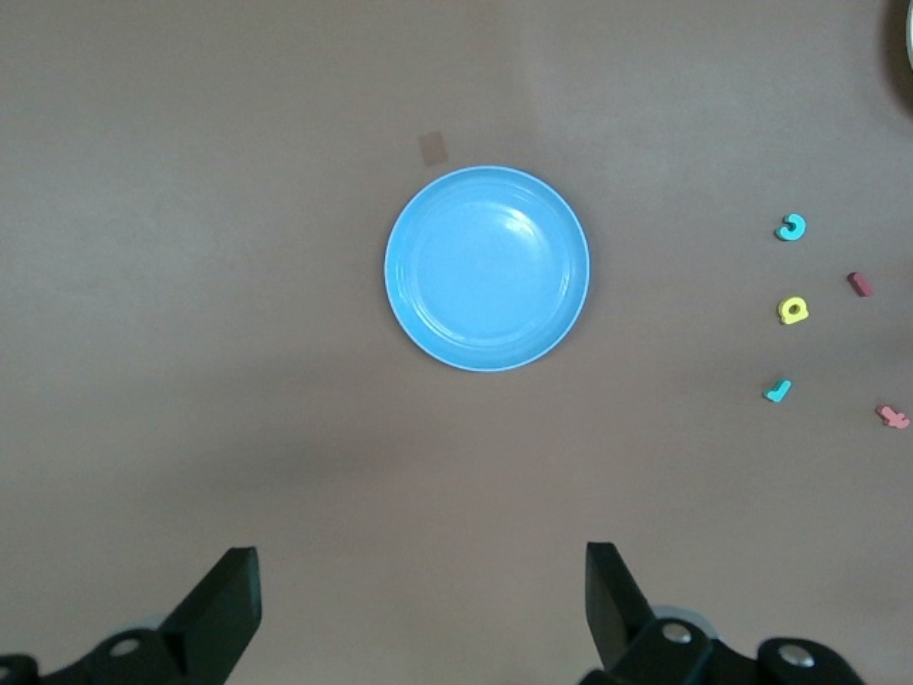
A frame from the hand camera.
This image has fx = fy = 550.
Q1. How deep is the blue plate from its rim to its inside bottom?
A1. 0.016m.

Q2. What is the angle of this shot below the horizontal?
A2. 80 deg.

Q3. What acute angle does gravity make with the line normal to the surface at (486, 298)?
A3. 1 deg.

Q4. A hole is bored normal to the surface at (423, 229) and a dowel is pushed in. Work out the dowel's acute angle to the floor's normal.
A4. 21 deg.

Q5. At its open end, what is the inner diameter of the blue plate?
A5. 0.185m.

